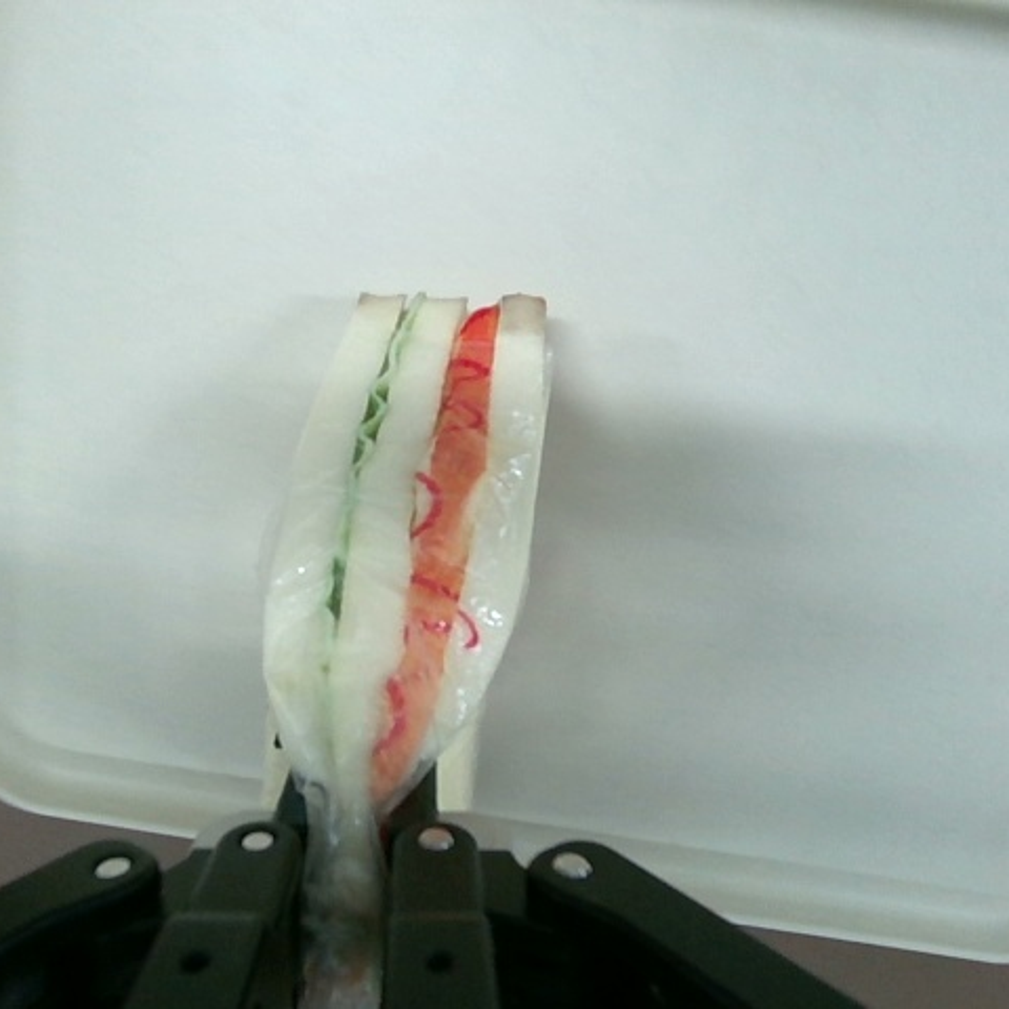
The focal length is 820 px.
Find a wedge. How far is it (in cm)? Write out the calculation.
Position in the image: (402, 556)
Edges: (263, 631), (498, 663)
Size in pixels = √((498 - 263)² + (663 - 631)²) = 237 px
Actual size ≈ 4.0 cm
Depth = focal length × actual size / size in pixels = 820 × 4.0 / 237 = 13.8 cm
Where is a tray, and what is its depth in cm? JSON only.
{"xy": [848, 421], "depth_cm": 22.1}
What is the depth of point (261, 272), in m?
0.22
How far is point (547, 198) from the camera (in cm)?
20.8
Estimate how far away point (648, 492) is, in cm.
23.1
